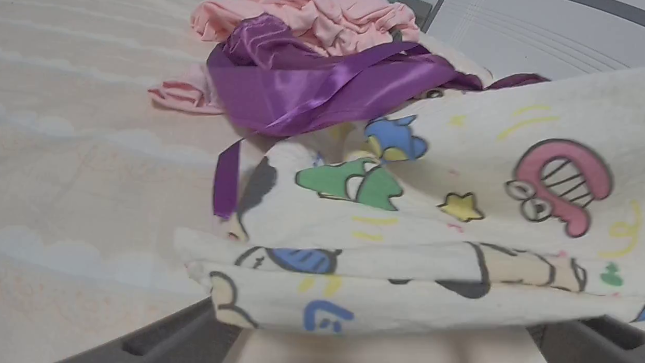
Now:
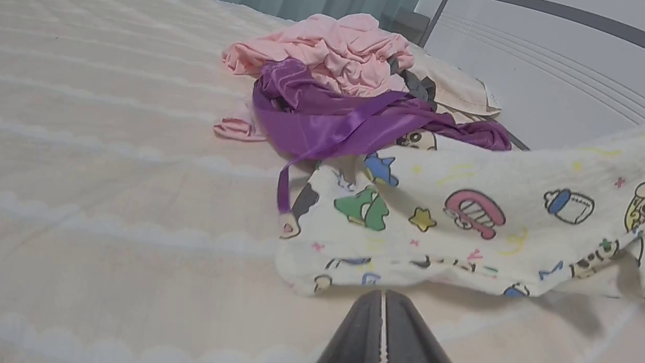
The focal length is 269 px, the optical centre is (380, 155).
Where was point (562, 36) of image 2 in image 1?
[578, 22]
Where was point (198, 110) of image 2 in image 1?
[140, 74]
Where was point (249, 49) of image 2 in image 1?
[221, 9]
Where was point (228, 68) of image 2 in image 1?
[195, 34]
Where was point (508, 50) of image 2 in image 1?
[518, 37]
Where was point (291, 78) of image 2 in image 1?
[266, 37]
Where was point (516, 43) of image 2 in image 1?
[526, 29]
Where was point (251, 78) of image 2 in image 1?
[219, 42]
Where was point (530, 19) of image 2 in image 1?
[542, 4]
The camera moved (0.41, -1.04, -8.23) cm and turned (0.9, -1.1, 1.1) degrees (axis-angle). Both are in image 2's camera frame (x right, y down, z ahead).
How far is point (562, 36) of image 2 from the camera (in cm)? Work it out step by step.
Match in image 1: (578, 22)
Lens distortion: too large to triangulate
Estimated depth ≈ 65.3 cm
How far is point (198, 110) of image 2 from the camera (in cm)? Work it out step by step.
Match in image 1: (140, 74)
Lens distortion: too large to triangulate
Estimated depth ≈ 25.4 cm
